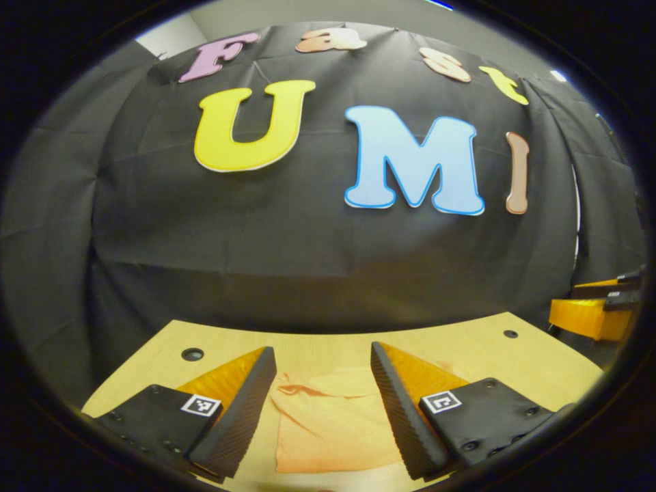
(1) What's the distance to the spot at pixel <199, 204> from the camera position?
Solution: 20.0 inches
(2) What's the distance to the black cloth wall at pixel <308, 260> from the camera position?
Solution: 20.9 inches
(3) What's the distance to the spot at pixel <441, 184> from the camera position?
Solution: 20.3 inches
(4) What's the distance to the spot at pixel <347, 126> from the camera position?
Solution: 20.2 inches
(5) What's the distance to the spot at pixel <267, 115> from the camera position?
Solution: 20.1 inches
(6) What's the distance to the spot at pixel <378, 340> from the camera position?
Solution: 19.8 inches
